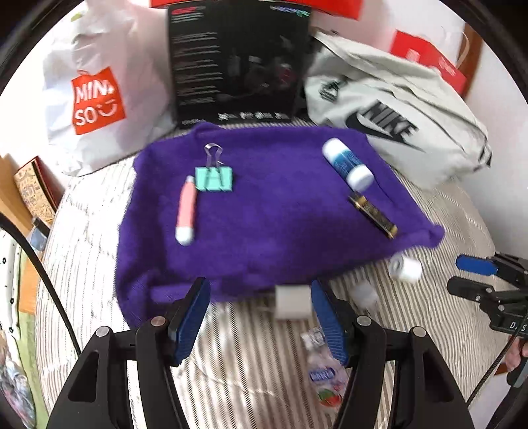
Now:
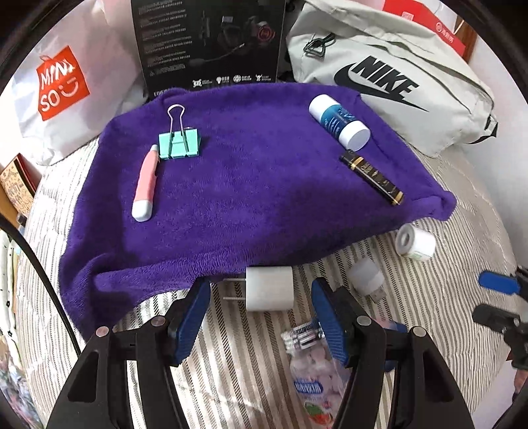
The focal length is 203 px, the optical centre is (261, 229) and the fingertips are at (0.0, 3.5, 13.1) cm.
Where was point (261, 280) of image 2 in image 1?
[287, 296]
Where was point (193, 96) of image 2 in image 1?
[223, 133]
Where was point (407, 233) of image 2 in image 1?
[398, 261]
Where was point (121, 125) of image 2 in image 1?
[158, 154]
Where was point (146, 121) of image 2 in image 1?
[181, 153]
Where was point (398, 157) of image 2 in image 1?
[396, 197]
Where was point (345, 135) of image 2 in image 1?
[352, 178]
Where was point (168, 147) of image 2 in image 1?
[204, 180]
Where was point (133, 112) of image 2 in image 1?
[169, 142]
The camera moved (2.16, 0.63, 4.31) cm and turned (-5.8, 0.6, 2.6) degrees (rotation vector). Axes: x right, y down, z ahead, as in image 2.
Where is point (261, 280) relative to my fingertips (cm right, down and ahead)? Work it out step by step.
Same point in image 1: (287, 296)
Lens distortion: small
With the camera's turn undone = (287, 296) rotated by (5.8, -0.6, -2.6) degrees = (287, 273)
Parallax in x = 287 - 261 = 26 px
Pixels from centre = 287 - 261 = 26 px
Depth = (focal length * move right - pixels from centre * move ahead) / parallax = (203 * 2.16 - 26 * 4.31) / 26 = (438.48 - 112.06) / 26 = 326.42 / 26 = 12.6 cm
Right of the camera: about 0.0 cm
Down from the camera: about 3.3 cm
From the fingertips = (right, down, depth) - fingertips = (0.0, 3.3, 12.6) - (0.0, 3.5, 13.1) = (0.0, -0.2, -0.5) cm
If I closed now, would that point be between the fingertips? yes
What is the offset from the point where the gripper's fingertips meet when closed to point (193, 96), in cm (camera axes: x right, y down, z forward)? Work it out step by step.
Same point in image 1: (223, 133)
Lens distortion: too large to triangulate
Depth by eye: about 19.5 cm
Right of the camera: about -8.0 cm
Down from the camera: about -15.9 cm
From the fingertips = (right, down, depth) - fingertips = (-8.0, -15.9, 19.5) - (0.0, 3.5, 13.1) = (-8.0, -19.4, 6.4) cm
If I closed now, would that point be between the fingertips? no
